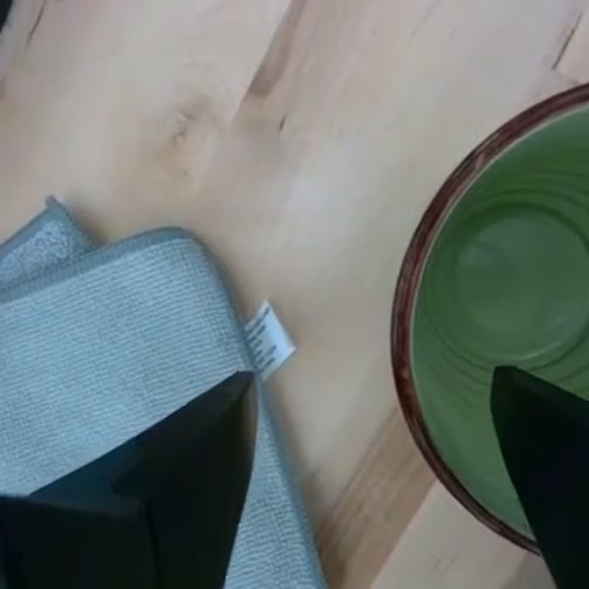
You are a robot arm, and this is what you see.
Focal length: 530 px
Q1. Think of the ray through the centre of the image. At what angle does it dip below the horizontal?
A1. 80°.

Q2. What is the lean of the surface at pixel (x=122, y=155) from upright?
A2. 90°.

